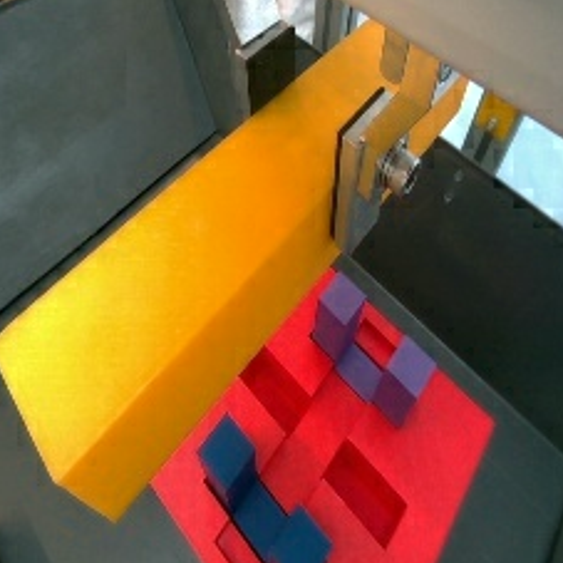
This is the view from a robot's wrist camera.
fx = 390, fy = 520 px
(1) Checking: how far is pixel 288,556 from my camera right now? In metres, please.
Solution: 0.249 m.
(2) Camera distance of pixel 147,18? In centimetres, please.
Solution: 50.6 cm.
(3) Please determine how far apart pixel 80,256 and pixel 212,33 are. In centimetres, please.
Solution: 26.5 cm.
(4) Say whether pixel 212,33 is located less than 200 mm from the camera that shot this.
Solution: No.
